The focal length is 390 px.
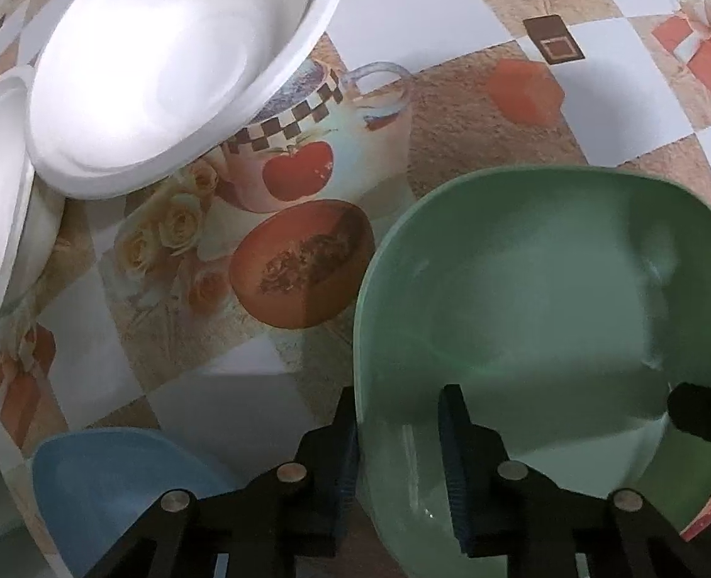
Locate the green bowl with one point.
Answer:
(554, 313)

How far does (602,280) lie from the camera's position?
0.104m

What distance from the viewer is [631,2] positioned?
0.313ft

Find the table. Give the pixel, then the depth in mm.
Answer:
[623,108], 97 mm

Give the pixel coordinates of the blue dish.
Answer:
(114, 495)

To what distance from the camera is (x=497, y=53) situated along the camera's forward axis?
0.341 feet

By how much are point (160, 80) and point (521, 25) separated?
0.444ft

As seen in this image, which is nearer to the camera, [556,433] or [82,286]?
[556,433]

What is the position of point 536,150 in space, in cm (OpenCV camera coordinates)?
(5.4, -4.3, 10.5)

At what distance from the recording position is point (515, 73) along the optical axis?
104mm

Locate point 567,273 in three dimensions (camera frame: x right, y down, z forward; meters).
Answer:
(0.064, -0.005, 0.105)

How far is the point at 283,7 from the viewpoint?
4.45 inches

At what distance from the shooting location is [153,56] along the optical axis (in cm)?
12.4

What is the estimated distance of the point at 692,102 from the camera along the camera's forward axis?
9.3cm

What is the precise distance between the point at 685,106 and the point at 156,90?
203 mm

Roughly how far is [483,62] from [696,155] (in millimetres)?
86

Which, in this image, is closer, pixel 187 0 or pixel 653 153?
pixel 653 153

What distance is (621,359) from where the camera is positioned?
10.4 centimetres

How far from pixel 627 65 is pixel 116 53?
20.5 centimetres

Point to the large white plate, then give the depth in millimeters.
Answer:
(182,55), 123 millimeters

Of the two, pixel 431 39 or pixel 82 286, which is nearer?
pixel 431 39
